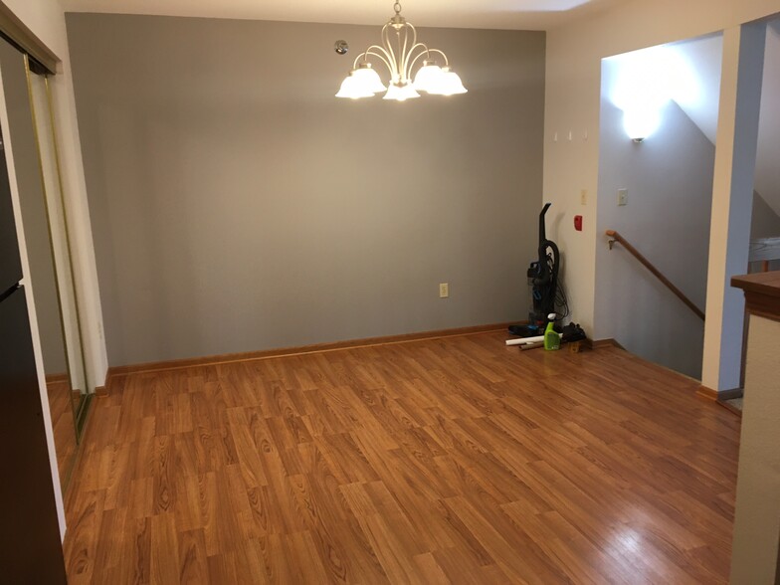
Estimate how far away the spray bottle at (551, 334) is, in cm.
480.1
